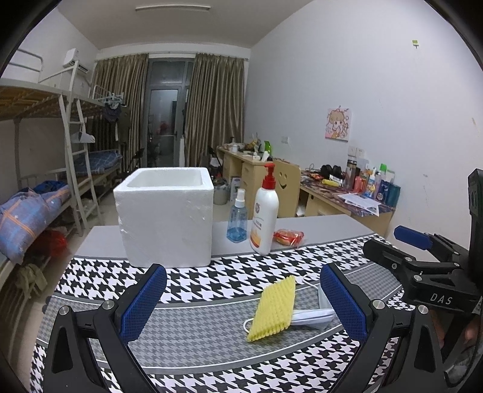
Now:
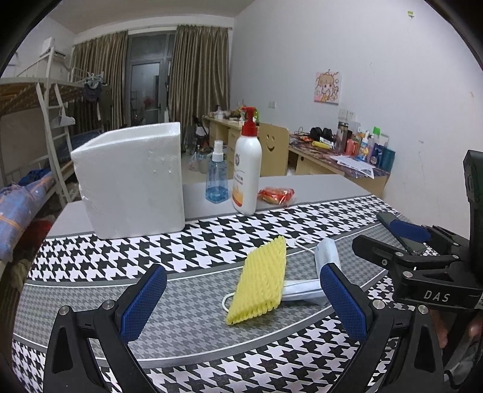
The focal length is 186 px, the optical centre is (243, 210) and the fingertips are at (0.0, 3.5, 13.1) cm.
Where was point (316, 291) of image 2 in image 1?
[317, 318]
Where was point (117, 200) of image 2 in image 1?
[154, 236]
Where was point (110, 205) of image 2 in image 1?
[147, 239]
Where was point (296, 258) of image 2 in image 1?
[303, 293]
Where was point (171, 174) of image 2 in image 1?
[204, 221]
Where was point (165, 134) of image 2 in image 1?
[201, 187]
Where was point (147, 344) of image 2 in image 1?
[181, 356]
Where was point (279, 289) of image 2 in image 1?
[290, 315]
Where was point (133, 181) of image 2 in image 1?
[171, 223]
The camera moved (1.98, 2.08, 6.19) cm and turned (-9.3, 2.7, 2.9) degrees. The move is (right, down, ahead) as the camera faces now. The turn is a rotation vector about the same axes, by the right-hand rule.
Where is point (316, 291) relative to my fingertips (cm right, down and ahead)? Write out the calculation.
Match in image 1: (317, 318)
Lens distortion: too large to triangulate
Depth by eye ≈ 17.6 cm
Right of the camera ≈ 7.9 cm
Down from the camera ≈ 8.7 cm
From the fingertips = (right, down, depth) − fingertips = (7.9, 8.7, 17.6) − (0.0, 3.5, 13.1) = (7.9, 5.2, 4.5) cm
Between the fingers? no
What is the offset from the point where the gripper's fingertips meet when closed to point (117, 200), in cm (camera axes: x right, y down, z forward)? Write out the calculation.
Match in image 1: (154, 236)
Lens distortion: too large to triangulate
Depth by eye ≈ 22.9 cm
Right of the camera ≈ -18.4 cm
Down from the camera ≈ -1.5 cm
From the fingertips = (right, down, depth) − fingertips = (-18.4, -1.5, 22.9) − (0.0, 3.5, 13.1) = (-18.4, -5.0, 9.8) cm
Between the fingers? no
